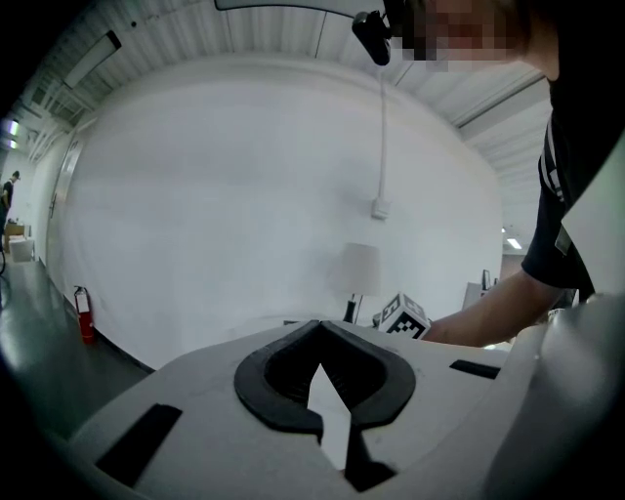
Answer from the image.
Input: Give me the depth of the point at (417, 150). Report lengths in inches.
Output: I'd say 31.2 inches.
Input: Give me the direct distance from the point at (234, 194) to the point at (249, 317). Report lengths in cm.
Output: Best guess: 59.4 centimetres.
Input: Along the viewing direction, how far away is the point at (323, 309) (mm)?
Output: Maybe 698 millimetres.
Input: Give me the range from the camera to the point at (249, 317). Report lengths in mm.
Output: It's 640 millimetres away.
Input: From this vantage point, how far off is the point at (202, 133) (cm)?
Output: 58.3 centimetres from the camera.
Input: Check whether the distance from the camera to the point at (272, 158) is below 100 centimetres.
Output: Yes
